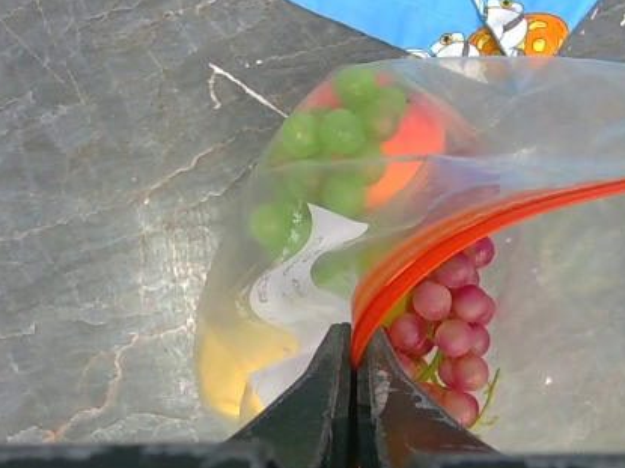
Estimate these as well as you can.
Q: From this vantage point, how far off is the spot at pixel <235, 26>, in inches?
A: 13.6
Q: Determine the distance from the spot at pixel <8, 288> to the spot at pixel <323, 456>. In inches, please.
A: 13.2
Q: Let me know the depth of the spot at pixel <128, 173>. In inches, please.
A: 13.8
Q: Which object, the spot at pixel <8, 288> or the spot at pixel <301, 381>, has more distance to the camera?
A: spot at pixel <8, 288>
Q: What's the camera depth reading for the spot at pixel <11, 428>, in inches?
A: 14.2
Q: I wonder if the spot at pixel <323, 456> is further away from the camera than the spot at pixel <148, 423>.
A: No.
